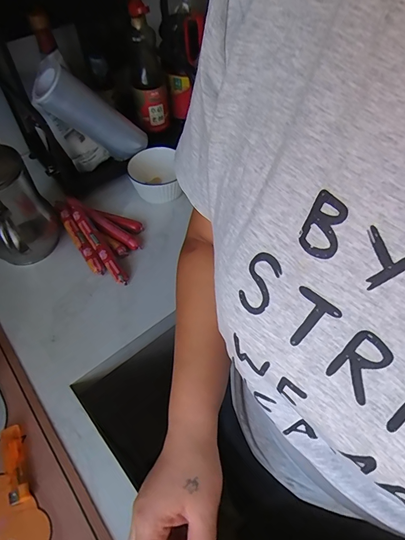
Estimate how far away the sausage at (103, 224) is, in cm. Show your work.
Edge pixels: (67, 198), (140, 247)
Actual size ~ 15.3 cm
Size in pixels = sqrt((140 - 67)**2 + (247 - 198)**2) = 88 px
Focal length ~ 360 px
Distance from the camera = focal length * actual size / size in pixels = 360 * 15.3 / 88 = 62.6 cm
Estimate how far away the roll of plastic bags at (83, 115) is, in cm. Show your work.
Edge pixels: (37, 74), (136, 154)
Actual size ~ 22.9 cm
Size in pixels = sqrt((136 - 37)**2 + (154 - 74)**2) = 127 px
Distance from the camera = focal length * actual size / size in pixels = 360 * 22.9 / 127 = 64.9 cm
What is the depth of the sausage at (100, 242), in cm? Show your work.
Edge pixels: (69, 198), (124, 284)
Actual size ~ 16.9 cm
Size in pixels = sqrt((124 - 69)**2 + (284 - 198)**2) = 102 px
Distance from the camera = focal length * actual size / size in pixels = 360 * 16.9 / 102 = 59.6 cm
